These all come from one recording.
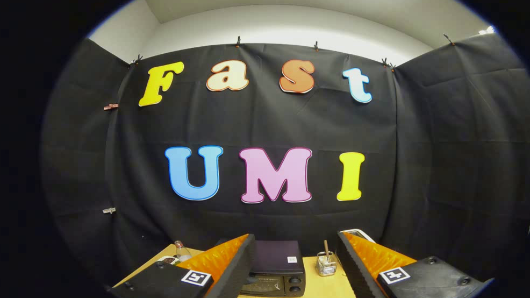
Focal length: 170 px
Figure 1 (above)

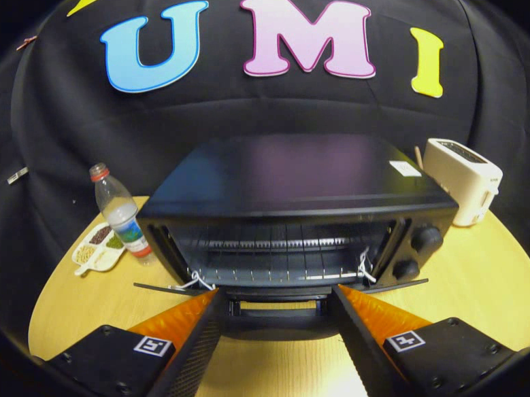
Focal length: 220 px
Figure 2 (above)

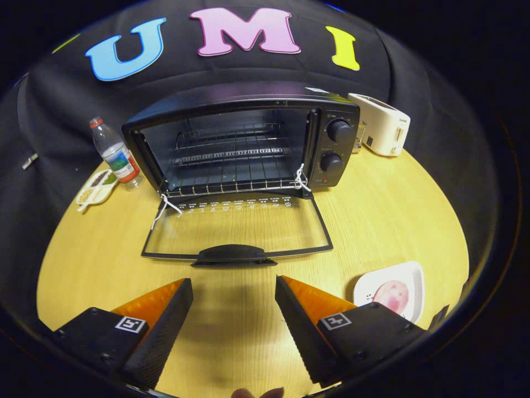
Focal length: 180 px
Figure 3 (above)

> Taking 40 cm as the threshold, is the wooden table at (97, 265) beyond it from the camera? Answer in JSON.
{"value": false}
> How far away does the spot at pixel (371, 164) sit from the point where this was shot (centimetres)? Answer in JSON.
{"value_cm": 44.7}
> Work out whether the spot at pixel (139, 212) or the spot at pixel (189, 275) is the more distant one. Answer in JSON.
{"value": "spot at pixel (139, 212)"}
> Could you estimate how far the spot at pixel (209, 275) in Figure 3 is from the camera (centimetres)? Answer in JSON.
{"value_cm": 21.8}
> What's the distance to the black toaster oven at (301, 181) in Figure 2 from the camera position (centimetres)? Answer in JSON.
{"value_cm": 21.7}
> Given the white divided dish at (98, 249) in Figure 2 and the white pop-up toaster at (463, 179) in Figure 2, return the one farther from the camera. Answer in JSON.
{"value": "white divided dish"}
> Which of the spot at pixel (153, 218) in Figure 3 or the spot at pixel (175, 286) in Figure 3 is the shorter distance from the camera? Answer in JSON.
{"value": "spot at pixel (175, 286) in Figure 3"}
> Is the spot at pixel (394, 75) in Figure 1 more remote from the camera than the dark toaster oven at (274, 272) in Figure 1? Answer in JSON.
{"value": true}
